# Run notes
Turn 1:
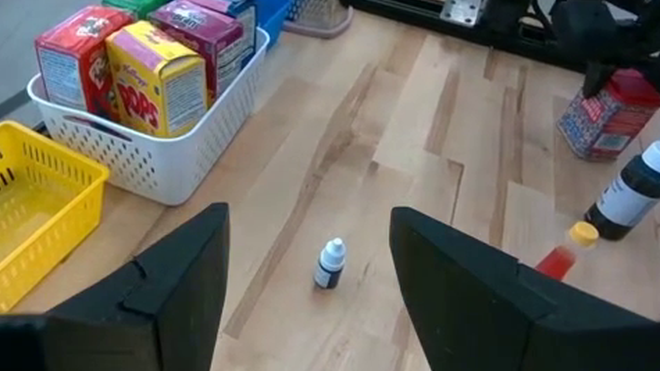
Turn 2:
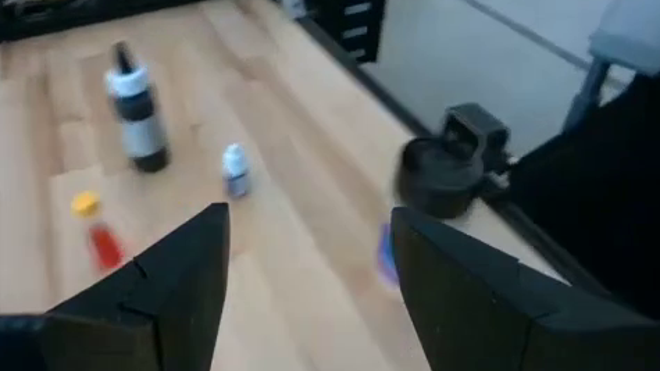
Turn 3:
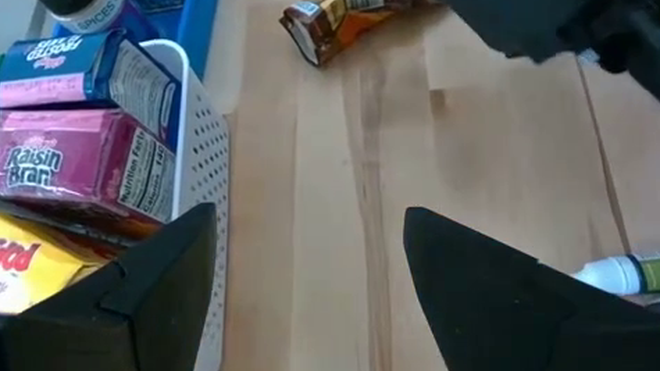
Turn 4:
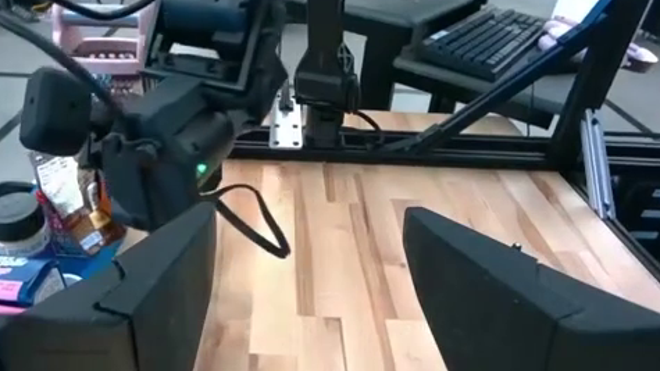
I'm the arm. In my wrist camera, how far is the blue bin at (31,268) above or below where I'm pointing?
13.2 centimetres down in the wrist view.
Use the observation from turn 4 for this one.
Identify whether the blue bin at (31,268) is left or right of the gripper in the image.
left
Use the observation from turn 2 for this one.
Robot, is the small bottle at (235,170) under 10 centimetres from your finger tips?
nope
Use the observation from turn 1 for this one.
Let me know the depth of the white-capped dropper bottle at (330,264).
Roughly 32.4 centimetres.
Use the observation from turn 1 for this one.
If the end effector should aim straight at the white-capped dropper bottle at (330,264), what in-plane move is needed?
Needs 3.2 centimetres right and 13.6 centimetres down to point at the white-capped dropper bottle at (330,264).
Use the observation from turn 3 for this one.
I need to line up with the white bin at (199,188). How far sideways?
4.9 centimetres left, approximately.
